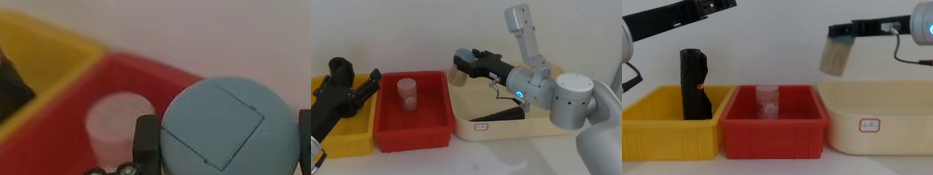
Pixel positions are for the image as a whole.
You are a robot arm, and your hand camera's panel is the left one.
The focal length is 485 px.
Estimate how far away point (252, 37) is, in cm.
35.8
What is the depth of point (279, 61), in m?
0.356
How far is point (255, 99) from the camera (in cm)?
17.2
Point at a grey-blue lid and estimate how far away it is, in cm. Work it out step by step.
Pixel: (224, 148)
Edges: (161, 153), (299, 153)
Size in pixels = 299 - 161 = 138 px
Real size ≈ 4.6 cm
Depth = focal length × real size / size in pixels = 485 × 4.6 / 138 = 16.2 cm
